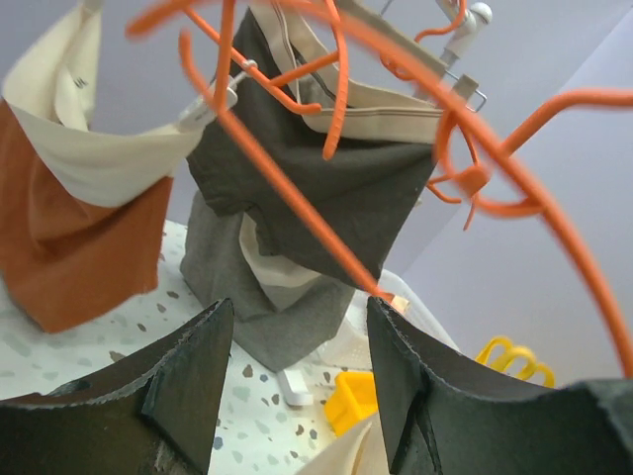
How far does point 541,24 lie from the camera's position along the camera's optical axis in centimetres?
80.5

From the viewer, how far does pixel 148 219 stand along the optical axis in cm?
34.1

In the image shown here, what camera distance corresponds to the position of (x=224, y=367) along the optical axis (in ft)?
0.426

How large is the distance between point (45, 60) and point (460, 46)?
0.434 meters

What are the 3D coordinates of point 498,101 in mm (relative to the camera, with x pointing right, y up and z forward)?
(411, 325, 893)

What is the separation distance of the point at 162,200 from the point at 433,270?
33.07 inches

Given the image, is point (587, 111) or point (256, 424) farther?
point (587, 111)

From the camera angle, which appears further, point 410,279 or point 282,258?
point 410,279

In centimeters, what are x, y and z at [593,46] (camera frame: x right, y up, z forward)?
(63.2, 45.3, 88.9)

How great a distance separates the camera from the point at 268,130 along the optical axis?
429mm

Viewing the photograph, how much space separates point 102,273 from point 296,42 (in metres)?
0.314

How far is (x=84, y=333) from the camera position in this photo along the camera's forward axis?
0.423m

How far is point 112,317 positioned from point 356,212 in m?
0.320

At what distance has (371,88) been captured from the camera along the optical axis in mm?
401

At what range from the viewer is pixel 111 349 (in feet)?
1.401

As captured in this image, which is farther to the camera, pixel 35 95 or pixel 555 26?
pixel 555 26

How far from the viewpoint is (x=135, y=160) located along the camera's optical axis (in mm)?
298

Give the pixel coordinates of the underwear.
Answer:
(346, 458)
